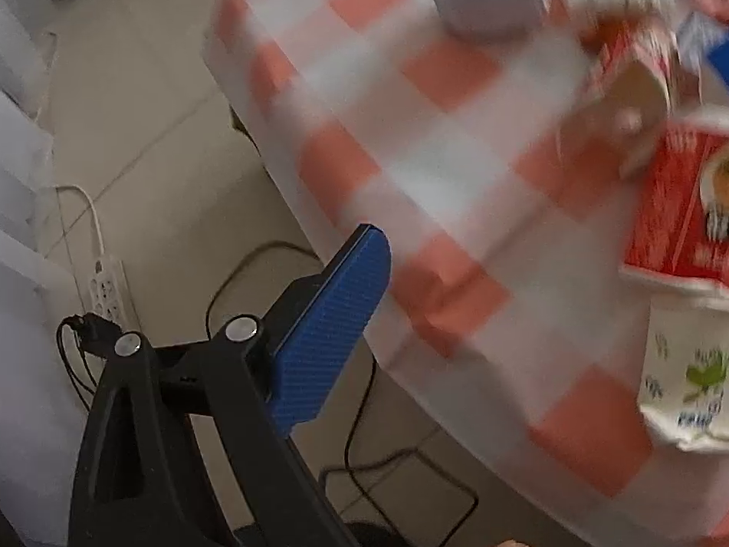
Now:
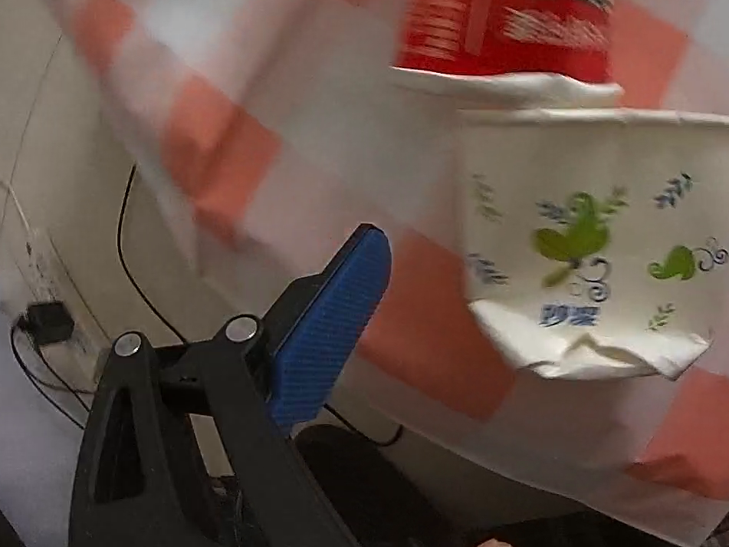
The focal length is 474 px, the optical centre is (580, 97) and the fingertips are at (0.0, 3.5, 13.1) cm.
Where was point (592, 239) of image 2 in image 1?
[717, 375]
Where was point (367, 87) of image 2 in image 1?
[582, 273]
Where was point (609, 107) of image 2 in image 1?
out of view
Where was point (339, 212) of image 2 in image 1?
[548, 346]
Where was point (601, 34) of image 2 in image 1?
out of view
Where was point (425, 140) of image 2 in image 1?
[613, 311]
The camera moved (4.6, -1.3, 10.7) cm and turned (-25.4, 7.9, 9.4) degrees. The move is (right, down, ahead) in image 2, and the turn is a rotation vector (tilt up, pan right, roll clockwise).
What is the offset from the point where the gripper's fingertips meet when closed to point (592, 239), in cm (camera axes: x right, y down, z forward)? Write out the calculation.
In image 1: (717, 375)
Lens distortion: too large to triangulate
Depth by eye ≈ 13.0 cm
Right of the camera = (x - centre x) * depth / focal length = (592 - 580) * 13.0 / 474 = 0.3 cm
Down from the camera = (y - centre y) * depth / focal length = (239 - 97) * 13.0 / 474 = 3.9 cm
Offset = (right, down, depth) - fingertips = (0.3, 3.9, 13.0) - (0.0, 3.5, 13.1) = (0.3, 0.4, -0.1) cm
If I closed now, would that point be between the fingertips? yes
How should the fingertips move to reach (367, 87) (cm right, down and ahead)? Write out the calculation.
In image 1: (582, 273)
Lens distortion: too large to triangulate
Depth by eye ≈ 15.5 cm
Right of the camera ≈ -7.5 cm
Down from the camera ≈ -0.4 cm
Offset = (right, down, depth) - fingertips = (-7.5, -0.4, 15.5) - (0.0, 3.5, 13.1) = (-7.5, -3.9, 2.4) cm
If I closed now, would that point be between the fingertips? no
